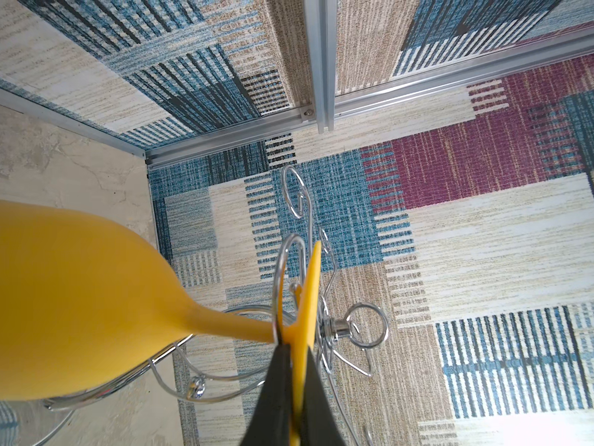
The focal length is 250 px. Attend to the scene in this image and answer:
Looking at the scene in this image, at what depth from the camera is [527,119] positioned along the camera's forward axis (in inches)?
17.98

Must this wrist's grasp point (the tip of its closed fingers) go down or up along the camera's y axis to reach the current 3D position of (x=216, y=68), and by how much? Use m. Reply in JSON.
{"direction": "up", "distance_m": 0.257}

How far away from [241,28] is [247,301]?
0.45 m

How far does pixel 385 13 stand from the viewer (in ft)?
1.02

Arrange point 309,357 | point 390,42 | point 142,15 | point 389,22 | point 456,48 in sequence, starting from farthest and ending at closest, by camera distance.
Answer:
point 456,48 → point 390,42 → point 389,22 → point 142,15 → point 309,357

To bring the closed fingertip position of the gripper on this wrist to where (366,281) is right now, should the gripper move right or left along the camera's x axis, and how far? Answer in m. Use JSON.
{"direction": "right", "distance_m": 0.137}

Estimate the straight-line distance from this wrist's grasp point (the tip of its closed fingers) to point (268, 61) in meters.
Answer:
0.38

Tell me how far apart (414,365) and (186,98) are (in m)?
0.60

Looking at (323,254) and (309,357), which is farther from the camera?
(323,254)

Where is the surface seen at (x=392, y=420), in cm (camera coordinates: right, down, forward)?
(18.0, 34.5, 47.8)

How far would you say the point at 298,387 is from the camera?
7.4cm

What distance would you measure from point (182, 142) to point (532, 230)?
0.69 metres

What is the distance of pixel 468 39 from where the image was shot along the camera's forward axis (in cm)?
39.0

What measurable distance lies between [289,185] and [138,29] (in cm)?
32.6

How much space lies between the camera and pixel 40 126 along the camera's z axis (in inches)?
12.53

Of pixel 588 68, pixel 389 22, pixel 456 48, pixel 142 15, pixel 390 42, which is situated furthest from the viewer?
pixel 588 68

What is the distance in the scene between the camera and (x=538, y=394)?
438mm

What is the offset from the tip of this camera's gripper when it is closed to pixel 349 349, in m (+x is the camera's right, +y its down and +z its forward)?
(0.103, 0.182, 0.398)

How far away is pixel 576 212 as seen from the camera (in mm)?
436

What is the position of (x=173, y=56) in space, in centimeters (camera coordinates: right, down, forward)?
(-16.2, -20.4, 32.0)

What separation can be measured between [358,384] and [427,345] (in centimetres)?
14.7

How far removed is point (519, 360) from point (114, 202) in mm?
740

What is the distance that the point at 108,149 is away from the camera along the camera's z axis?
16.50 inches

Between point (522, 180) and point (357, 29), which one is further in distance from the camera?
point (522, 180)

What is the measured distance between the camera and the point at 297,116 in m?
0.50

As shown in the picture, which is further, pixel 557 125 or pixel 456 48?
pixel 557 125

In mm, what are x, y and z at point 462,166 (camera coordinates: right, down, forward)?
(311, -101, 470)
